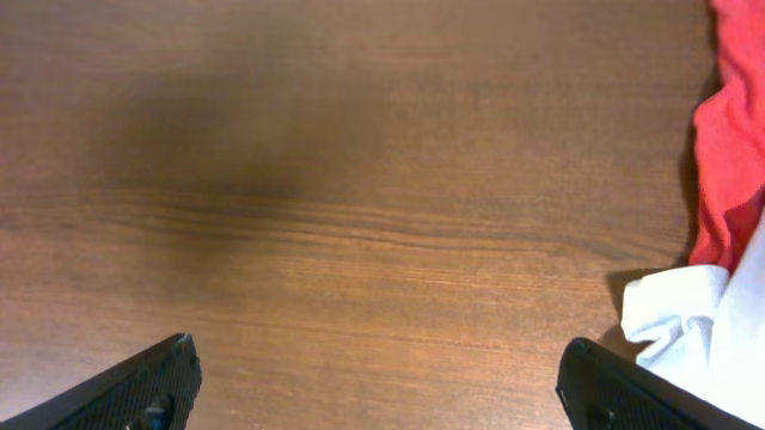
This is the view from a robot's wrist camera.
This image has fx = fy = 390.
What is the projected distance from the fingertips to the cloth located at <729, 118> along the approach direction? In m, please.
0.248 m.
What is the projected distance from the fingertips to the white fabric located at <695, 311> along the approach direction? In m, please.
0.148 m.
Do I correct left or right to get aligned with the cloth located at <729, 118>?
Right.
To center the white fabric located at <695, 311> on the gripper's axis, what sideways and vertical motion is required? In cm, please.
22.2 cm to the right, then 10.4 cm down.
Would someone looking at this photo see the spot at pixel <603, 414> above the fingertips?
No.
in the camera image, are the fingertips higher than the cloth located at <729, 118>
No.
